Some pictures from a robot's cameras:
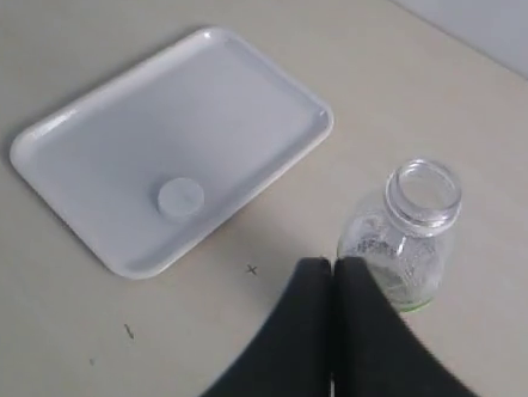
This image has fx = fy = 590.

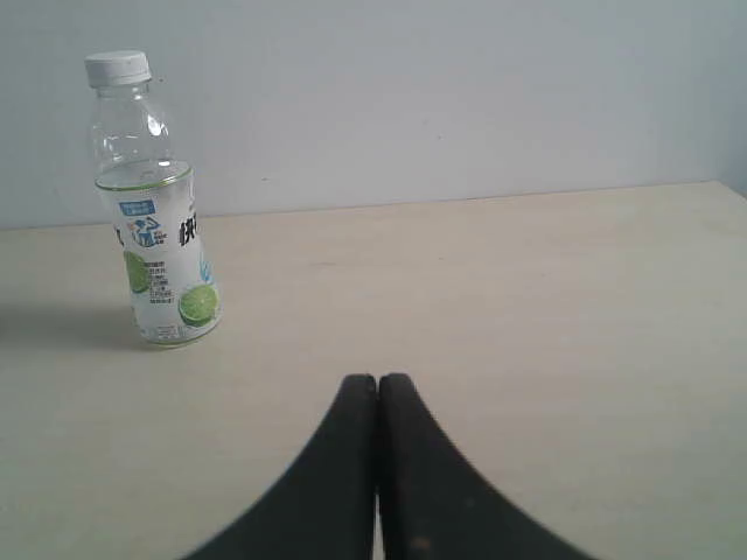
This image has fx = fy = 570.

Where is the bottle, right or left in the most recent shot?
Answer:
Left
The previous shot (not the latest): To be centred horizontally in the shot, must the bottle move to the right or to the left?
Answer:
Left
